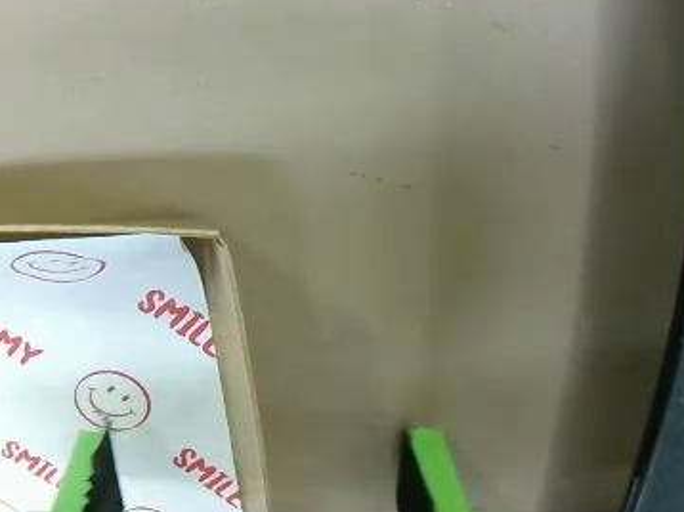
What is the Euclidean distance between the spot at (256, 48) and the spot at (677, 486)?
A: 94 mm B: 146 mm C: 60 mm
B
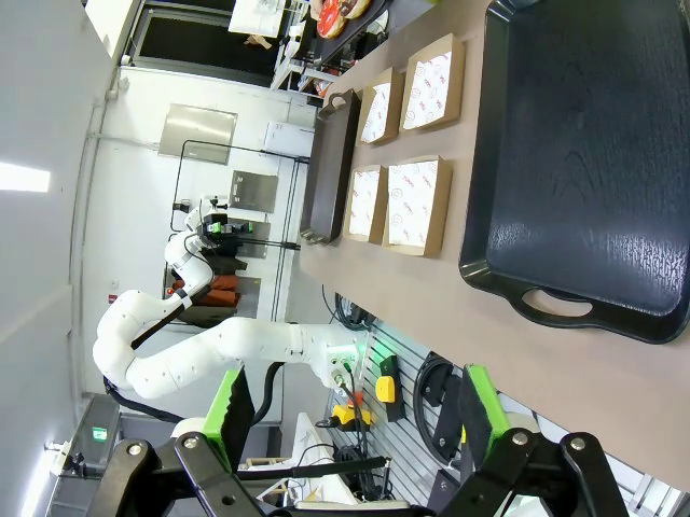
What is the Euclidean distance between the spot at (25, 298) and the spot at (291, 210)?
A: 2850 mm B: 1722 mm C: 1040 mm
A
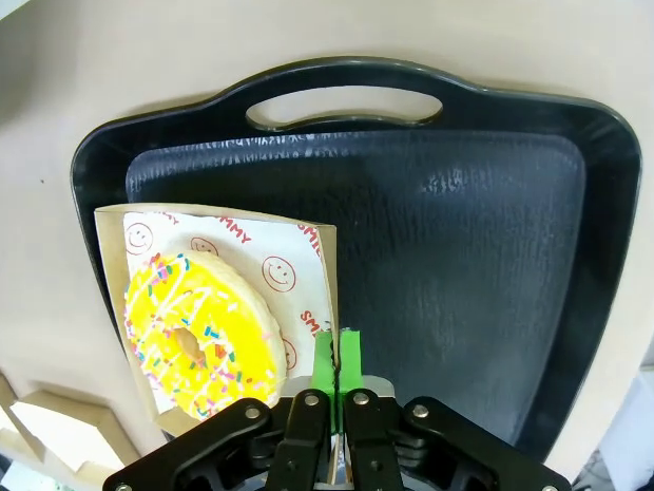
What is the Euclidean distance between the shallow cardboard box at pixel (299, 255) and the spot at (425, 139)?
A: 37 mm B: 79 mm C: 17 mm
B
